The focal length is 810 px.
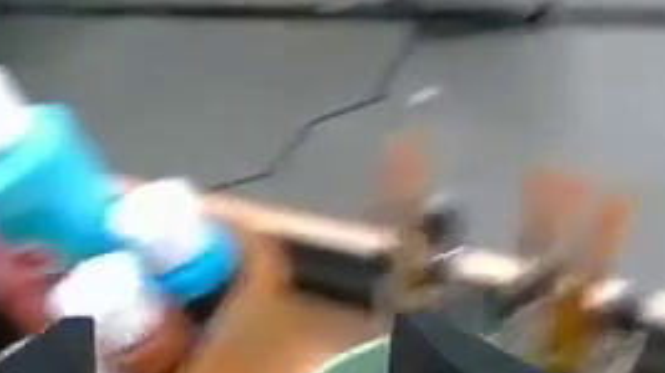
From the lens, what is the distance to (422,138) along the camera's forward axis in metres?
1.68

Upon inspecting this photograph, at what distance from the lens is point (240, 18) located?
7.395 feet

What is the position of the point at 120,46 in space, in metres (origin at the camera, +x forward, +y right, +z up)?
(2.377, -0.641, 0.426)

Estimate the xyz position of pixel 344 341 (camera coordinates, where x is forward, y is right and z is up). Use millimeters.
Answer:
(342, 4, -65)

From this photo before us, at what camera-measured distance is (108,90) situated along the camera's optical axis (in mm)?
2210

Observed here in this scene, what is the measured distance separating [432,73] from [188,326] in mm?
1575

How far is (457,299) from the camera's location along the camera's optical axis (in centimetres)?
19.1

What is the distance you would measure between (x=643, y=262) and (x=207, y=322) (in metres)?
1.16

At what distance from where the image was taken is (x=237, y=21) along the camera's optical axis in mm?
2253

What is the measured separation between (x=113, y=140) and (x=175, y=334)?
6.021 ft

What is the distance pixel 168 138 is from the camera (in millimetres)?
1965

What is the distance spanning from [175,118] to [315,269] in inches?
67.59

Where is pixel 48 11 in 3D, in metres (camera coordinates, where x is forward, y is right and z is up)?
(2.733, -1.001, 0.623)

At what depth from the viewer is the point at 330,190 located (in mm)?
1656

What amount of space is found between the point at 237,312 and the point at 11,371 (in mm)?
216

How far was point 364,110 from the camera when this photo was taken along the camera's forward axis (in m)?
1.79

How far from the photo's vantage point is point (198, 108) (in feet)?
6.59

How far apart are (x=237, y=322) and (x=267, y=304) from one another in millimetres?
19
